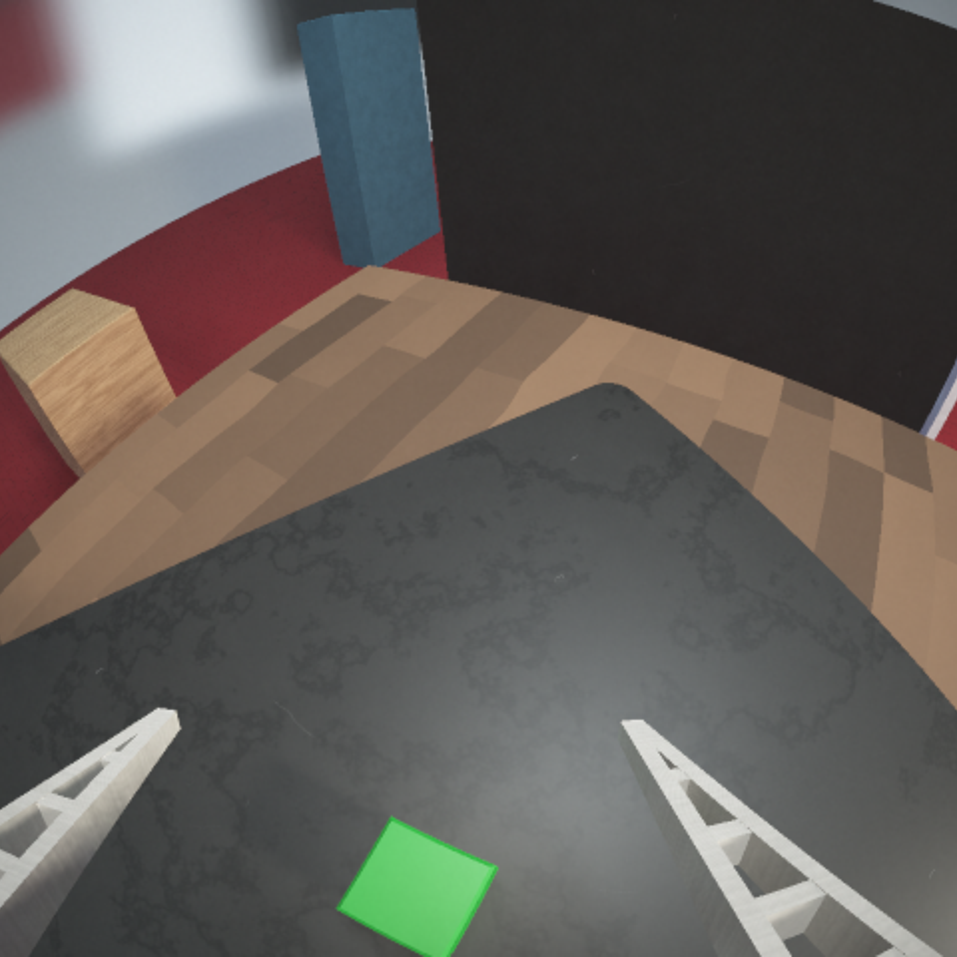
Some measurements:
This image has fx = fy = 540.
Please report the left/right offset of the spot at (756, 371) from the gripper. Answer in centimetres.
Just about 23.0 cm to the right.
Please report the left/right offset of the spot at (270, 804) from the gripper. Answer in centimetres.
Just about 6.1 cm to the left.
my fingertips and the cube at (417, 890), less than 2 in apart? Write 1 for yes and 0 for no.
0
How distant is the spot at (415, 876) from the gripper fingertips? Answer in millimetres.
Distance is 83 mm.
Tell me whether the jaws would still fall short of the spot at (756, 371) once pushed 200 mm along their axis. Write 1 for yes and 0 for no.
1
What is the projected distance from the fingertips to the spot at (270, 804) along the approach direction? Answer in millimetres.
Close to 79 mm.
